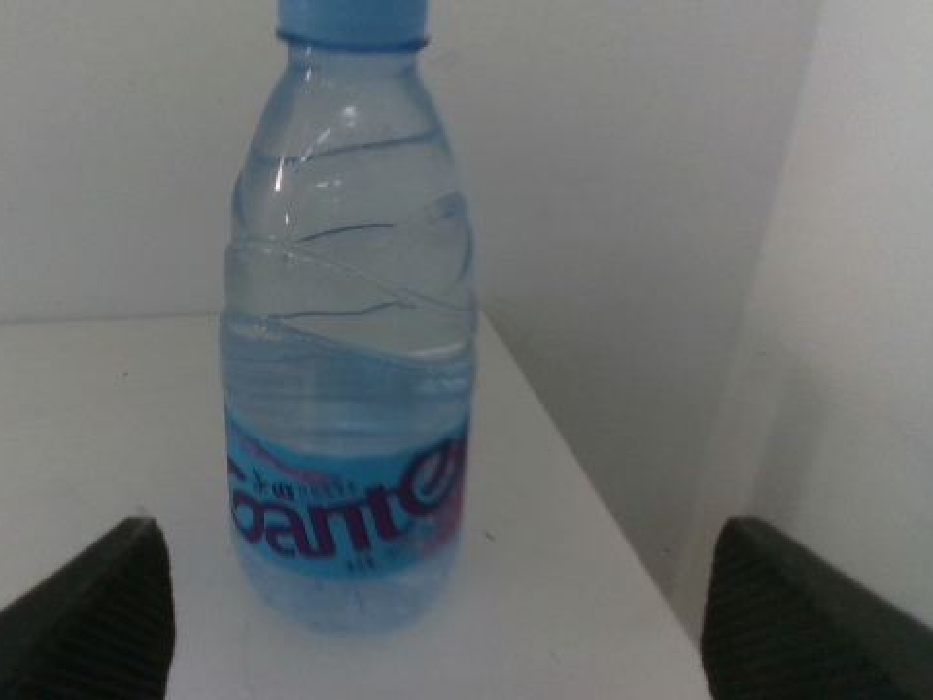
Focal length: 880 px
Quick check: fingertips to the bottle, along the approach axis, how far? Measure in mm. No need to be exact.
87

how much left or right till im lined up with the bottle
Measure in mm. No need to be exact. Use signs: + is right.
-7

